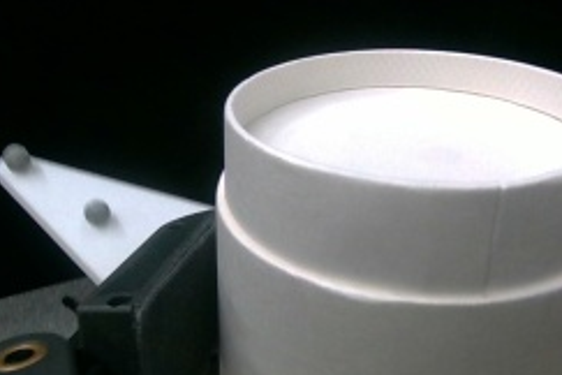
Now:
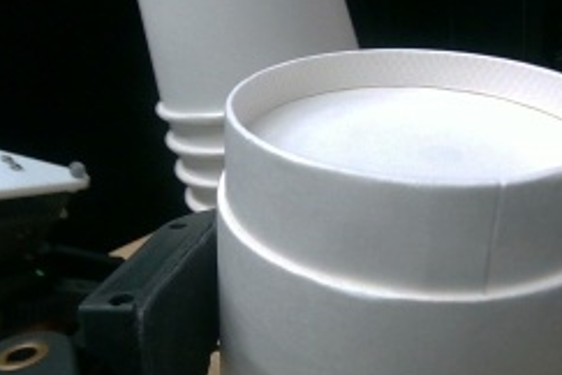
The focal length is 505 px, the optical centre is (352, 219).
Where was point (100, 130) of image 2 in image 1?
[194, 130]
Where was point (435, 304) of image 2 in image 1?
moved
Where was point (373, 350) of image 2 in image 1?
moved
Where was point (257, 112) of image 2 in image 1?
moved
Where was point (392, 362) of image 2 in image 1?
moved
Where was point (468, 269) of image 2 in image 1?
moved
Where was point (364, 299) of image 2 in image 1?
moved
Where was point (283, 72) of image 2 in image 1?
moved
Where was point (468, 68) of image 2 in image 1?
moved
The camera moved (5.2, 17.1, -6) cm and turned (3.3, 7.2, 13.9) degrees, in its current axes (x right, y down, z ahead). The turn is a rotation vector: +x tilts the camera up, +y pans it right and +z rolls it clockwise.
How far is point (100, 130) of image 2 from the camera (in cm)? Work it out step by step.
Match in image 1: (194, 130)
Lens distortion: small
With the camera's turn undone = (194, 130) rotated by (-3.3, -7.2, -13.9) degrees = (109, 206)
Disparity in y = 206 − 130 = 76 px
Pixels from centre = 206 − 219 = -13 px
Depth = (focal length × move down − pixels from centre × move ahead) / disparity = (505 × 17.1 − (-13) × (-6)) / 76 = (8635.5 − 78) / 76 = 8557.5 / 76 = 112.6 cm
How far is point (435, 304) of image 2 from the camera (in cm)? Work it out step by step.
Match in image 1: it moved, so can't triangulate
Depth ≈ 5.8 cm
